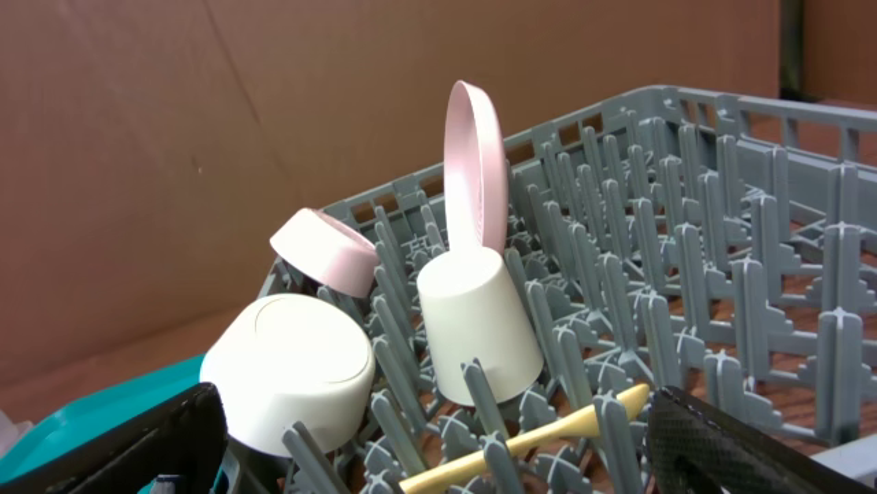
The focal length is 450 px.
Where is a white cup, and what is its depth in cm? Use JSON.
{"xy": [476, 321], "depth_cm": 26.9}
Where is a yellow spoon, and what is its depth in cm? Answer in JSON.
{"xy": [577, 426], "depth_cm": 24.7}
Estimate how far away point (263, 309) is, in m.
0.31
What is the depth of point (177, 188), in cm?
58.5
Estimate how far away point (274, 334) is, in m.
0.29
